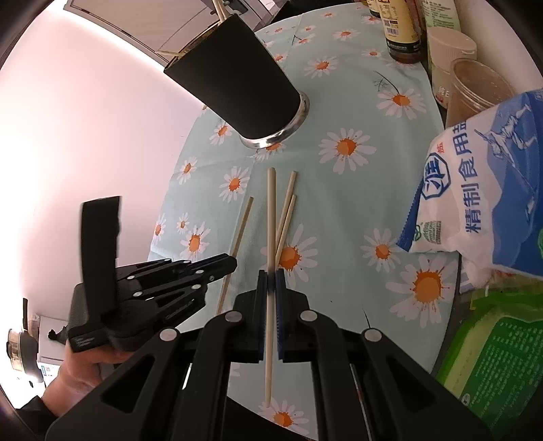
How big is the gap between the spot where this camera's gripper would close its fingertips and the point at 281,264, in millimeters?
80

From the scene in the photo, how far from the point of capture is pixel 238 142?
0.998 ft

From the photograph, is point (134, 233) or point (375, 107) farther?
point (134, 233)

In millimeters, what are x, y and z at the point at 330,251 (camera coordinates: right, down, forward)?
(56, 25, 185)

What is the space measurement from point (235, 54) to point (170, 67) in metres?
0.068

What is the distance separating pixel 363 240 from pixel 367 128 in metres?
0.125

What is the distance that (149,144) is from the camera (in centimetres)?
125.0

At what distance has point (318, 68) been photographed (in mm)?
262

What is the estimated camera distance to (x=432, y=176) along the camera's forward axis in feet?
0.401

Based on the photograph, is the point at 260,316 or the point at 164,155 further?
the point at 164,155

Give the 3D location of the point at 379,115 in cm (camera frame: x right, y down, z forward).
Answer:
(12.5, -12.4, 18.9)

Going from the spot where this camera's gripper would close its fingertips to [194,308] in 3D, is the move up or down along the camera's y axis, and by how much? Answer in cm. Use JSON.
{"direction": "down", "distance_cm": 2.8}

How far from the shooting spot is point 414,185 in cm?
15.4

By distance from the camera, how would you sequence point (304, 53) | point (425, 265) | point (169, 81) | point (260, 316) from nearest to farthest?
point (260, 316) < point (425, 265) < point (304, 53) < point (169, 81)

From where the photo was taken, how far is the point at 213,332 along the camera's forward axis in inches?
2.65

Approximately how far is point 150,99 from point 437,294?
174.3cm

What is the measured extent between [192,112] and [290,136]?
1616mm

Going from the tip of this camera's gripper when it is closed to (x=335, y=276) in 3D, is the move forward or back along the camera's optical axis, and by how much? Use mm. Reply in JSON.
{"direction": "forward", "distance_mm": 47}

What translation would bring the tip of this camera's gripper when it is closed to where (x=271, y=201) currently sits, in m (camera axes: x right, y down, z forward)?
(0.000, -0.051, 0.001)

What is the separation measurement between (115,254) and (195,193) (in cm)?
23.4

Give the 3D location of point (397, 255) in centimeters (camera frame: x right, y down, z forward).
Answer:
(10.8, 2.6, 15.0)

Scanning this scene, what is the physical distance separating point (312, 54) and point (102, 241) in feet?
1.361

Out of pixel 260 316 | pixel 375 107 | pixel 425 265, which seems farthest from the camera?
pixel 375 107

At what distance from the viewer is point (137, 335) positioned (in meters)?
0.100

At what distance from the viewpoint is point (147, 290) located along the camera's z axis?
0.142 m

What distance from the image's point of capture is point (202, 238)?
28.5 centimetres

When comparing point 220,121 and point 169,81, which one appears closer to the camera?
point 220,121
